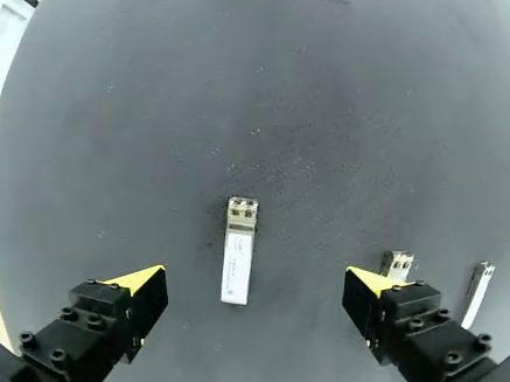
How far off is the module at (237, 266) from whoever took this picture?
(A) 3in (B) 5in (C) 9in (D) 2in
(B) 5in
